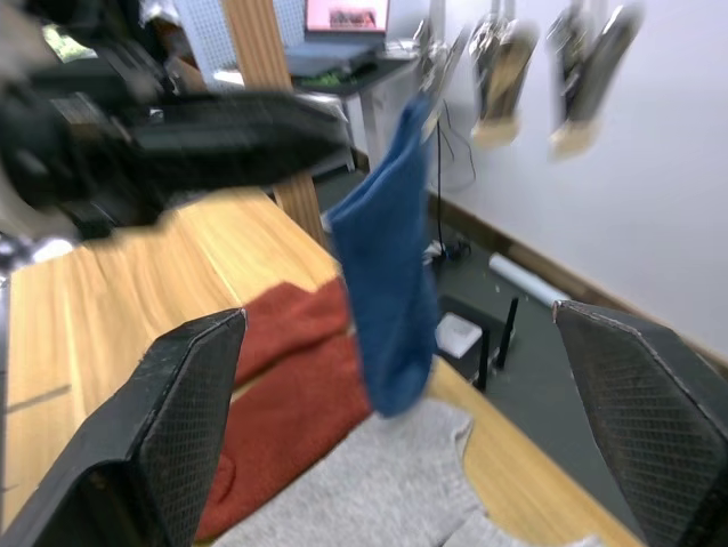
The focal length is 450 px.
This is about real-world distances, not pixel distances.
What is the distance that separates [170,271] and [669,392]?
478 millimetres

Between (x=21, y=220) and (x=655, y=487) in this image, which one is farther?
(x=21, y=220)

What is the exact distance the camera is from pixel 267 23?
44.3 cm

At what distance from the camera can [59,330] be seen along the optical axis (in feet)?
1.398

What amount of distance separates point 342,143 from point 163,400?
10.3 cm

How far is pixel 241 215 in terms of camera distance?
54.4cm

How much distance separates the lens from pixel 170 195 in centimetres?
14.9

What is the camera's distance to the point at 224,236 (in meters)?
0.509

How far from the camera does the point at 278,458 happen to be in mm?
281

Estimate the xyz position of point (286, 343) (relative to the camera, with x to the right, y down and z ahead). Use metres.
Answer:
(-0.063, 0.056, 0.362)

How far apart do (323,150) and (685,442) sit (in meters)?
0.118

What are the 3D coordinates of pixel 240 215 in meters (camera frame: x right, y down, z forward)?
(-0.151, -0.071, 0.544)

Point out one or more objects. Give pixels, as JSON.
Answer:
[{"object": "hanging sock", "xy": [386, 297]}]

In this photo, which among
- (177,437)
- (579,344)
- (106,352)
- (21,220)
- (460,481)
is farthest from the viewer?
(106,352)

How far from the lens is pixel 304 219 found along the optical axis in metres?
0.562

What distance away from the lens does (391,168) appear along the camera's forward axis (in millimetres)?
191

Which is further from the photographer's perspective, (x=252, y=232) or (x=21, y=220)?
(x=252, y=232)
